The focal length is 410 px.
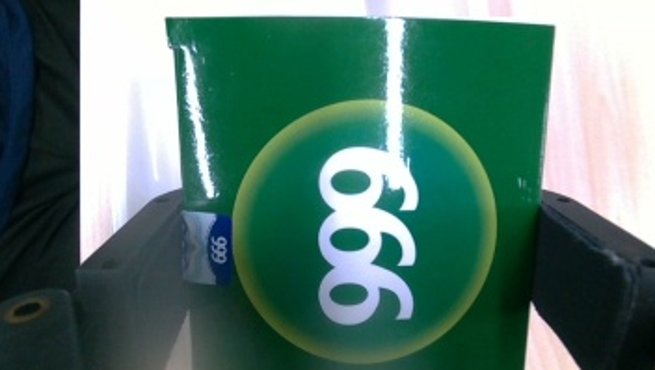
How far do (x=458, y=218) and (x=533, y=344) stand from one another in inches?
11.49

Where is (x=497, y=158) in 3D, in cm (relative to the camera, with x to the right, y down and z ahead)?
(3.4, -0.5, 8.2)

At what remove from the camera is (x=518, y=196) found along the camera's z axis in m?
0.084

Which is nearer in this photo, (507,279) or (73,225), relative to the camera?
(507,279)

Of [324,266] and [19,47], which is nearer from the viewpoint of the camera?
[324,266]

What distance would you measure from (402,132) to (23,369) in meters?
0.069

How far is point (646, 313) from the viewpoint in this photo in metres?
0.065

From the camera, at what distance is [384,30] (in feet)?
0.248

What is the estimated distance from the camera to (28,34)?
0.381 meters

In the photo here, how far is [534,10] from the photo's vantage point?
345 mm

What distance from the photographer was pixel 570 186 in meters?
0.330

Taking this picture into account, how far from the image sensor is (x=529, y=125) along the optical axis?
0.081m

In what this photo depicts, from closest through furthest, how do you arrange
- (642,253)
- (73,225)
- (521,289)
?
(642,253) → (521,289) → (73,225)

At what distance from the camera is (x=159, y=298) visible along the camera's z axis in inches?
2.97

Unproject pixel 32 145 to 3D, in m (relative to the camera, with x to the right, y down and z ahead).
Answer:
(-0.273, -0.036, 0.368)

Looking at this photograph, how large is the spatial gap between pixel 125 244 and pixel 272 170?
0.030 m

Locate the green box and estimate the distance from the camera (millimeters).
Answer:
(360, 231), 82 millimeters
